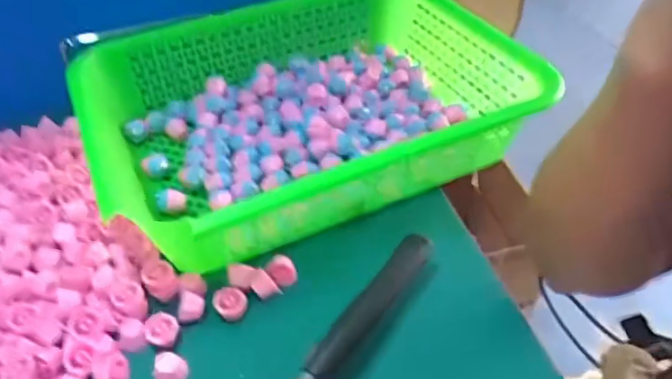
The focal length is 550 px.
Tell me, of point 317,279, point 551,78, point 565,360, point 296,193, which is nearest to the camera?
point 296,193

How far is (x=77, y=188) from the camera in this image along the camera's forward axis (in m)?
0.42

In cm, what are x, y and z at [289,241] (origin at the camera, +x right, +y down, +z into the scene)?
(-3.6, 4.0, 42.2)

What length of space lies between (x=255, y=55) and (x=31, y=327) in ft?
1.09

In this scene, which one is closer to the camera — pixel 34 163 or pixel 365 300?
pixel 365 300

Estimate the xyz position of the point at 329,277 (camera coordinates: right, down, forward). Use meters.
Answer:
(-0.005, 0.065, 0.410)

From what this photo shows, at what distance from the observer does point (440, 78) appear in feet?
1.85

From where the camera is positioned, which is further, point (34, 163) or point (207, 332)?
point (34, 163)

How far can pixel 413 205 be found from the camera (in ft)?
1.52

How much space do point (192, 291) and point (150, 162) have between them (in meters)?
0.15

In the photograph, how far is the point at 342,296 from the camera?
0.40 metres

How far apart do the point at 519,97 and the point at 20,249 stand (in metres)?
0.42

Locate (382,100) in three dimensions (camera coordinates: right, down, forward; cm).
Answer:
(4.5, -8.6, 53.7)

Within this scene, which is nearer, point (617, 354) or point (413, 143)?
point (413, 143)

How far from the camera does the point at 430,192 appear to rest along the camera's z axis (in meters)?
0.47

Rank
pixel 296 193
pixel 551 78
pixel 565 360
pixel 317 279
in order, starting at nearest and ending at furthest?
1. pixel 296 193
2. pixel 317 279
3. pixel 551 78
4. pixel 565 360

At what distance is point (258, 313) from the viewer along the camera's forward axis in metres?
0.38

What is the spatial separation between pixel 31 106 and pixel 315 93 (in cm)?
47.1

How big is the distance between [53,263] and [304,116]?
0.796 ft

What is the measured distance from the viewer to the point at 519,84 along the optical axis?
487 mm

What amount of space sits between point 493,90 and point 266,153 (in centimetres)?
21.6

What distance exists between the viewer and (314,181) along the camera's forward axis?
36.3cm

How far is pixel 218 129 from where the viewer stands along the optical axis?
50.1 centimetres
